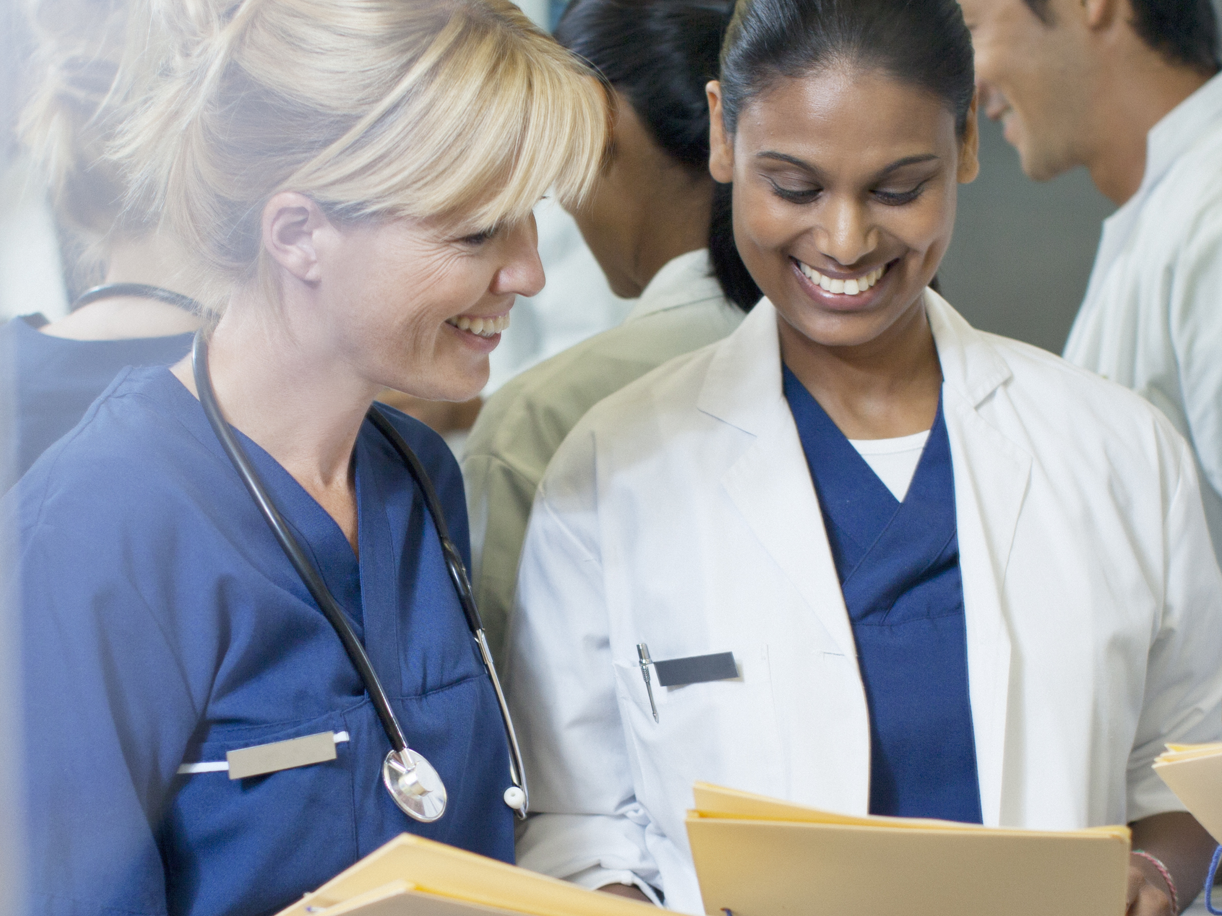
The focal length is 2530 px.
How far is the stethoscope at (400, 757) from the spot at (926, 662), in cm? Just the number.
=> 44.0
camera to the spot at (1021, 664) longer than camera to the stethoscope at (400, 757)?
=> Yep
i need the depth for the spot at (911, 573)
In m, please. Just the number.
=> 1.778
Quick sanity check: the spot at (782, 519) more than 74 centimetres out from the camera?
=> Yep
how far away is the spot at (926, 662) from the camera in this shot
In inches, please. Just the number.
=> 69.0
